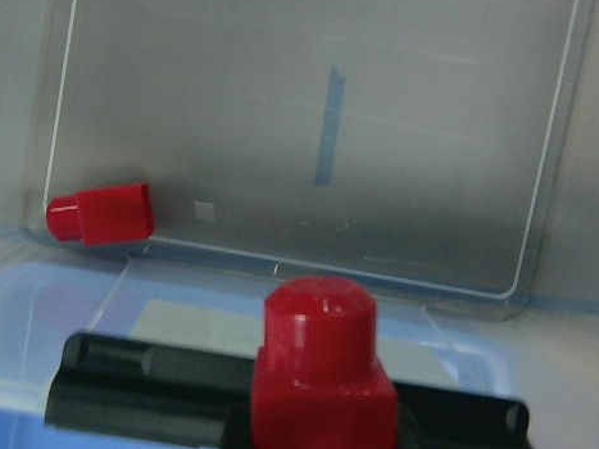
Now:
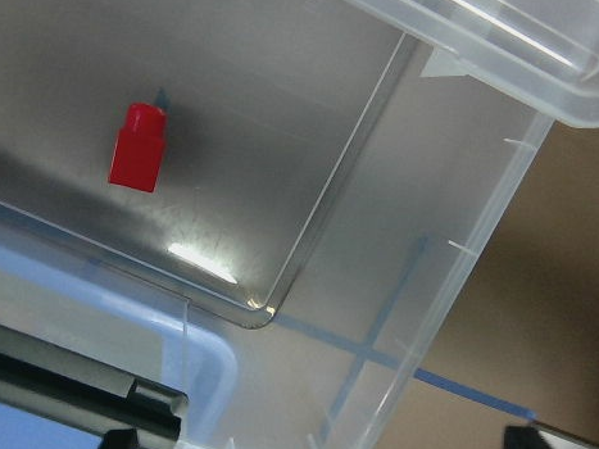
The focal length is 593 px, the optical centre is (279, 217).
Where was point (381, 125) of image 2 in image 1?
[598, 33]
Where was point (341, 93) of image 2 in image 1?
[540, 10]
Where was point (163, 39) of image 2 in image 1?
[322, 13]
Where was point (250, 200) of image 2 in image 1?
[467, 168]
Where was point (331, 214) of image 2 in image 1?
[567, 158]
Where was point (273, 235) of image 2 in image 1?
[504, 201]
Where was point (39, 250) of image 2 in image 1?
[251, 286]
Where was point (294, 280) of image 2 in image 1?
[543, 249]
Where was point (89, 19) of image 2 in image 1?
[239, 17]
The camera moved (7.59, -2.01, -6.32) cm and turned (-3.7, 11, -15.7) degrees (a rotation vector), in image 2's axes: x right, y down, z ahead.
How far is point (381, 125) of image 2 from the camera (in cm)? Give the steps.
Match in image 1: (598, 33)
Lens distortion: small
With the camera's turn undone = (598, 33) rotated by (3.7, -11, 15.7) degrees = (507, 81)
Disparity in x = 507 - 381 = 126 px
Pixels from centre = 507 - 279 = 228 px
Depth = (focal length * move right - pixels from centre * move ahead) / disparity = (593 * 7.59 - 228 * (-6.32)) / 126 = (4500.87 - (-1440.96)) / 126 = 5941.83 / 126 = 47.2 cm
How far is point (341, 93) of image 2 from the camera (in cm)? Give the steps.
Match in image 1: (540, 10)
Lens distortion: small
With the camera's turn undone = (540, 10) rotated by (3.7, -11, 15.7) degrees = (466, 43)
Disparity in x = 466 - 341 = 125 px
Pixels from centre = 466 - 279 = 187 px
Depth = (focal length * move right - pixels from centre * move ahead) / disparity = (593 * 7.59 - 187 * (-6.32)) / 125 = (4500.87 - (-1181.84)) / 125 = 5682.71 / 125 = 45.5 cm
